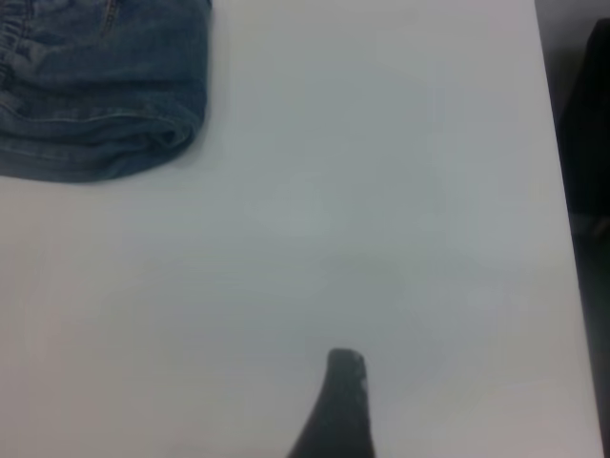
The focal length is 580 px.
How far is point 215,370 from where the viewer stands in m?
0.431

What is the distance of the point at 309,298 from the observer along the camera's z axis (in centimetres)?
46.0

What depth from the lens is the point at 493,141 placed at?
54.5 cm

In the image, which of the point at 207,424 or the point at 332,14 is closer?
the point at 207,424

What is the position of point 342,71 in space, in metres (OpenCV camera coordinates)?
(0.043, -0.164, 0.588)

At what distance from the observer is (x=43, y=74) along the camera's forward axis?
524mm

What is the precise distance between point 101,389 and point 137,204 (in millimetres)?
159

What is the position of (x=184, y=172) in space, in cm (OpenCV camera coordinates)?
(-10.3, -5.5, 52.0)

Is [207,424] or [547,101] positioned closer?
[207,424]

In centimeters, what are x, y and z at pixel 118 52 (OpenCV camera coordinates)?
(-16.9, -16.9, 54.4)

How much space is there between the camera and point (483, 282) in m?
0.471

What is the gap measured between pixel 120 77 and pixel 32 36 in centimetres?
10.9

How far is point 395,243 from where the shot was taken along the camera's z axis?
1.597 feet

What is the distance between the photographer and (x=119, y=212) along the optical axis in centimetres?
49.8

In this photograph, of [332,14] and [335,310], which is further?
[332,14]

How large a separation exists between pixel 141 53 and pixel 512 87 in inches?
14.22

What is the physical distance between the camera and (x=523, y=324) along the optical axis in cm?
45.3

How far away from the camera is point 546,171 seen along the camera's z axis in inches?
20.84

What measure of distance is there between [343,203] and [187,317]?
165 millimetres

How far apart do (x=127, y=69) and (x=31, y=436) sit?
317 millimetres

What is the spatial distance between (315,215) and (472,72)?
0.777 feet
